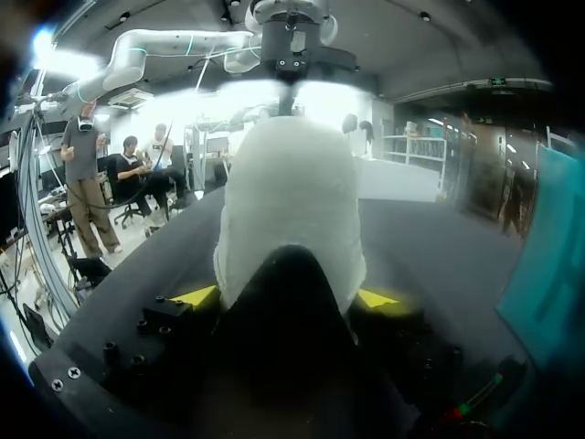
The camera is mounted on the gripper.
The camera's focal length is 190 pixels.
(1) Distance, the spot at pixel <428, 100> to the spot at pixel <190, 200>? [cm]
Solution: ~482.5 cm
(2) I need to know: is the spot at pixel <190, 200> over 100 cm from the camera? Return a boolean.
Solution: True
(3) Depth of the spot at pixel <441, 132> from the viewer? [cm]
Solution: ~223.1 cm
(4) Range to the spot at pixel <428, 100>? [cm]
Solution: ~268.8 cm
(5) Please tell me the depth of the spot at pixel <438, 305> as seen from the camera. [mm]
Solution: ~114 mm
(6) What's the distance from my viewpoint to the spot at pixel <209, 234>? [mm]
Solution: ~246 mm
